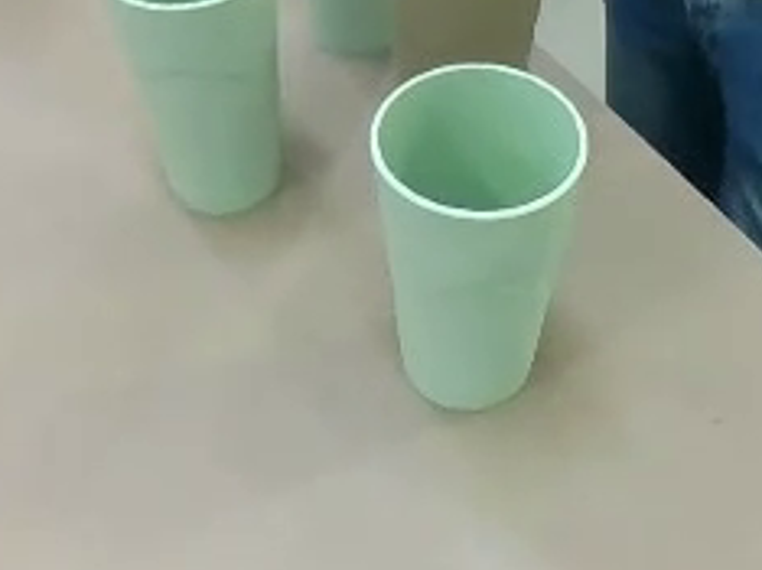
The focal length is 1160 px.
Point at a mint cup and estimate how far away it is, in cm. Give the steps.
Pixel: (480, 144)
Edge pixels: (385, 237), (568, 237)
Size in the image = 568 − 385 = 183 px
Actual size ≈ 7.5 cm
Distance from the camera = focal length × actual size ÷ size in the image = 1160 × 7.5 ÷ 183 = 47.5 cm
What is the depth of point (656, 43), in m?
1.01
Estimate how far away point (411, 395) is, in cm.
58.2
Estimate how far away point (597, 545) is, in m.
0.53
